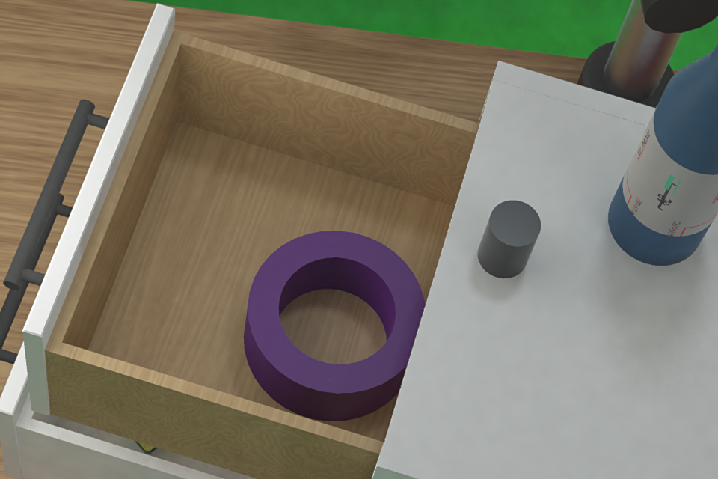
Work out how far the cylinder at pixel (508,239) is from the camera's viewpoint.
approx. 1.12 m
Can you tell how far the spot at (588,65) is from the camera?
approx. 1.56 m
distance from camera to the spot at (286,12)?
approx. 2.57 m
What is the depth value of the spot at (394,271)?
approx. 1.25 m
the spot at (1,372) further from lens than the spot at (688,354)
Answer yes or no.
yes
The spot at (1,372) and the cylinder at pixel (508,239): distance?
approx. 0.47 m
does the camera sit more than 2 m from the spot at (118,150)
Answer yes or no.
no
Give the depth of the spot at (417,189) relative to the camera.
approx. 1.33 m
